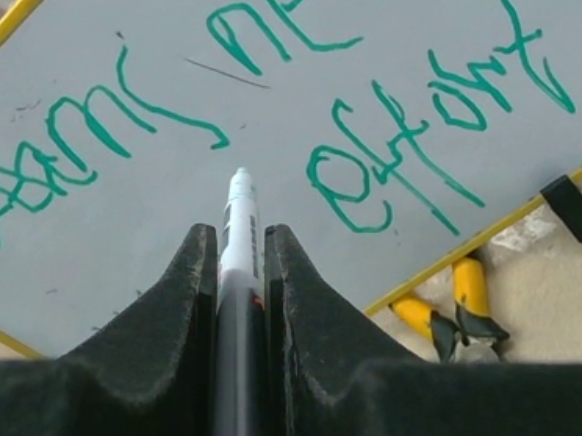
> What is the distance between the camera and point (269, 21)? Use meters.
Estimated at 0.236 meters.
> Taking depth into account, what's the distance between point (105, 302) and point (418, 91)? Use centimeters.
I'd say 16.9 centimeters.
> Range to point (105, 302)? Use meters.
Point (105, 302) sits about 0.314 meters away.
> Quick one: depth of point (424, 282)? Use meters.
Estimated at 0.323 meters.
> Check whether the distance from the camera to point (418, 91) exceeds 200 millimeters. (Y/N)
Y
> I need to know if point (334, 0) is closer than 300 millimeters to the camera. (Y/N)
Y
